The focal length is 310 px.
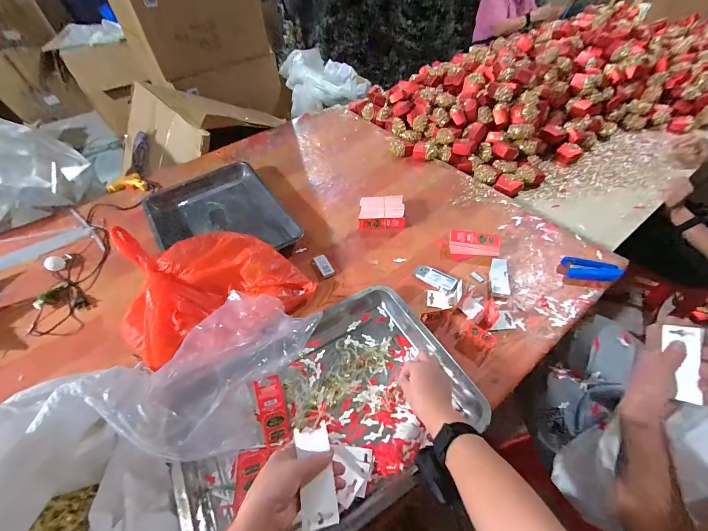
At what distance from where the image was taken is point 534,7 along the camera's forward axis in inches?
75.41

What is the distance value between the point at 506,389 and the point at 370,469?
284 mm

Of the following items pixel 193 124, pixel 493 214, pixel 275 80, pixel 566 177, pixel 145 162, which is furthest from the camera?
pixel 275 80

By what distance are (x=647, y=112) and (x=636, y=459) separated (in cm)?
131.7

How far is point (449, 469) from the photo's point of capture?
15.34 inches

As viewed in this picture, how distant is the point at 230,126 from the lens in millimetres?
1148

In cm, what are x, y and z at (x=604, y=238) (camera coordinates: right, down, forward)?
(67.7, -7.3, 83.8)

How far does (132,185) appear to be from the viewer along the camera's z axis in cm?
101.7

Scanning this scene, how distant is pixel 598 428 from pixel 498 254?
0.404 meters

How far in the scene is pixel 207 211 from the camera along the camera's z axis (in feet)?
3.081

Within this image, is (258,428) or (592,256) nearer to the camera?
(258,428)

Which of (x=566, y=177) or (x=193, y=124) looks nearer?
(x=566, y=177)

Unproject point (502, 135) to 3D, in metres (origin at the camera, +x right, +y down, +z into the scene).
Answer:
(0.501, -0.439, 1.042)

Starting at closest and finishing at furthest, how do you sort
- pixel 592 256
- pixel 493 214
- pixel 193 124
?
pixel 592 256 < pixel 493 214 < pixel 193 124

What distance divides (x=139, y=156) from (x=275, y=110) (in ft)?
3.127

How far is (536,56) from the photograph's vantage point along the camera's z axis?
1195 millimetres

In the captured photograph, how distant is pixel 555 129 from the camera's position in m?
1.066

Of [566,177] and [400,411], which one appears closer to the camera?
[400,411]

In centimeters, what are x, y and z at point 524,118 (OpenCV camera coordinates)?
(56.3, -48.4, 102.0)

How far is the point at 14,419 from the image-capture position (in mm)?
439

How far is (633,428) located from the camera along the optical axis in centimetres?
52.4

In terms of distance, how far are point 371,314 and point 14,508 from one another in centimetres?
59.1

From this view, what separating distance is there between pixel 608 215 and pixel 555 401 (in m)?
0.572
